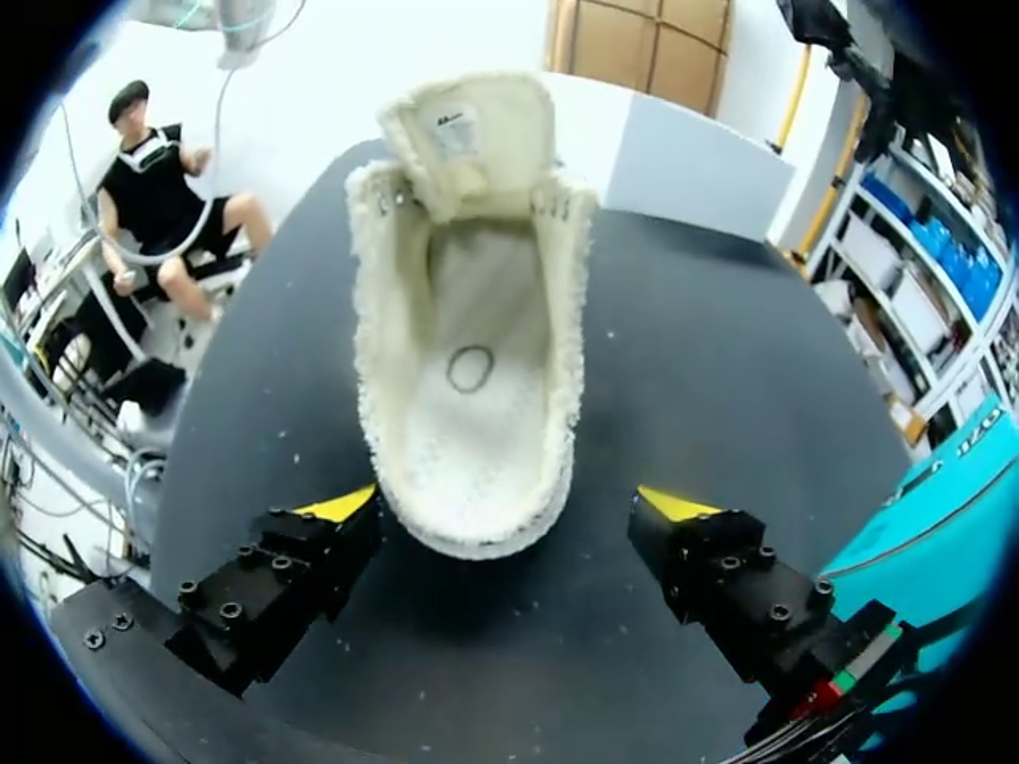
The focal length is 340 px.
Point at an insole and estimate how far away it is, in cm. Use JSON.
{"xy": [475, 414], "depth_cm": 15.2}
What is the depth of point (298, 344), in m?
0.182
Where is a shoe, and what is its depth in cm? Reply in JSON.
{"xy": [443, 420], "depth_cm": 14.9}
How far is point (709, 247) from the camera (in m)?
0.318
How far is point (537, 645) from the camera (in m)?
0.101
